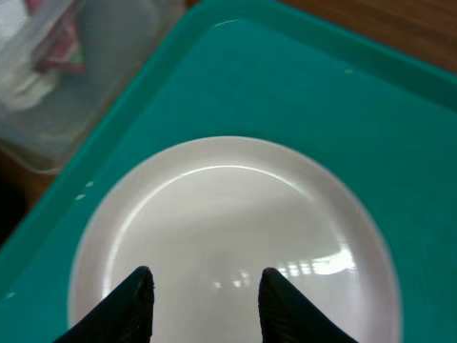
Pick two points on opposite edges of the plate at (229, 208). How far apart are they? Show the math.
Real size ≈ 19.0 cm
Edge pixels: (81, 240), (383, 240)
Apparent size = 383 - 81 = 302 px
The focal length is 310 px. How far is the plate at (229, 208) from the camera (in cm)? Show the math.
Distance from the camera = focal length × real size / apparent size = 310 × 19.0 / 302 = 19.5 cm
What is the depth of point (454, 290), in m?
0.174
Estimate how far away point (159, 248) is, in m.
0.208
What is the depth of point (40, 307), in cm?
21.2
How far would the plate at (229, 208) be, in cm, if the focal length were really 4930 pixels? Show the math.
Distance from the camera = focal length × real size / apparent size = 4930 × 19.0 / 302 = 310.2 cm
